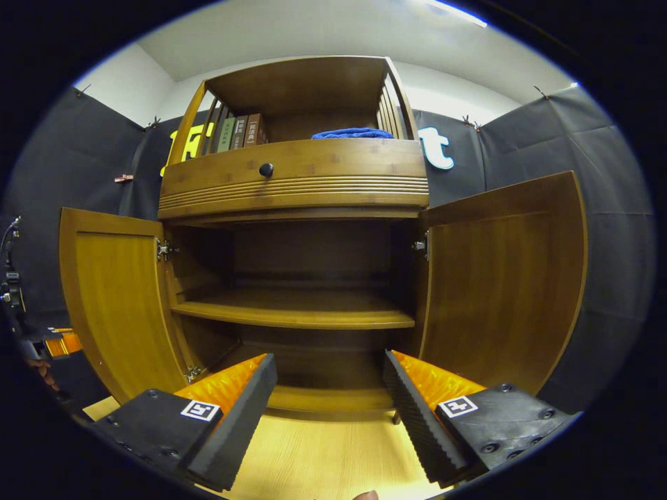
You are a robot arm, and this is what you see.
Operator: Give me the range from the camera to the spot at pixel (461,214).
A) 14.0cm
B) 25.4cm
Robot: B
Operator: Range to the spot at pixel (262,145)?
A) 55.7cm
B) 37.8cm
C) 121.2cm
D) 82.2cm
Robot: B
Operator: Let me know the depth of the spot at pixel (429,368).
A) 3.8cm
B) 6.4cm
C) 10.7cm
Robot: C
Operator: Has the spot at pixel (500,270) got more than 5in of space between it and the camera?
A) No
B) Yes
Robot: B
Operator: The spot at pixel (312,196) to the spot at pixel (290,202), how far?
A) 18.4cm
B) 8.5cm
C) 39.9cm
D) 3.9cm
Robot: D
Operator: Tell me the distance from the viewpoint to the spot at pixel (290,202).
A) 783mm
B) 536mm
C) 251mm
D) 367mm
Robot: D
